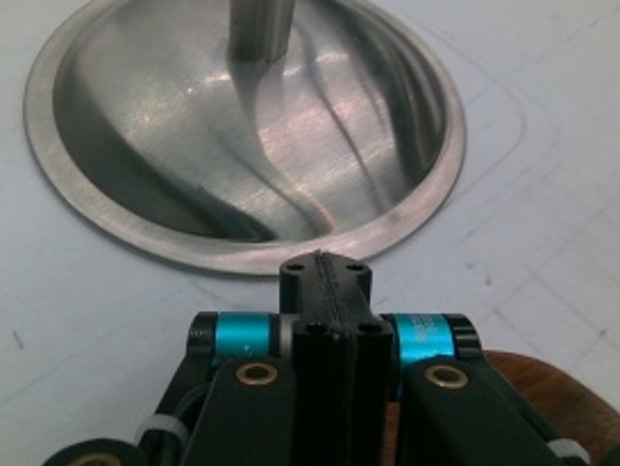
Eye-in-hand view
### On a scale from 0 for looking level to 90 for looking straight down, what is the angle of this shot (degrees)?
54°

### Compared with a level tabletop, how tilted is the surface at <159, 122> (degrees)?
4°

